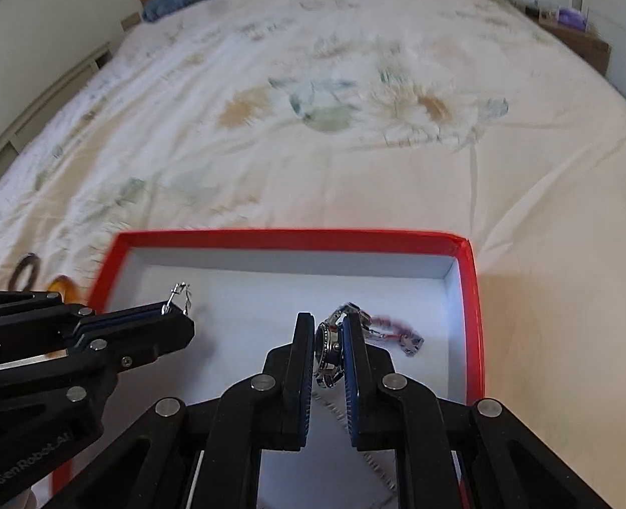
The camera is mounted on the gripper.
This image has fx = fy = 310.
how far away is point (271,320) from the camera in this shot
Roughly is fine. Answer in a sentence. In this image, the depth of point (271,320) is roughly 17 cm.
Checking: how far is point (403,227) from my camera right now? Roughly is fine. Answer in a sentence. Point (403,227) lies at roughly 17 cm from the camera.
Find the distance between point (211,147) and the camera. Roughly is fine. Answer in a sentence. Point (211,147) is at a depth of 28 cm.
Does point (291,309) or point (301,390) sit farther from the camera? Answer in a sentence. Between point (291,309) and point (301,390), the object deeper in the scene is point (291,309).
camera to point (578,204) distance pls
Roughly is fine. Answer in a sentence. Seen from the camera, point (578,204) lies at a depth of 15 cm.
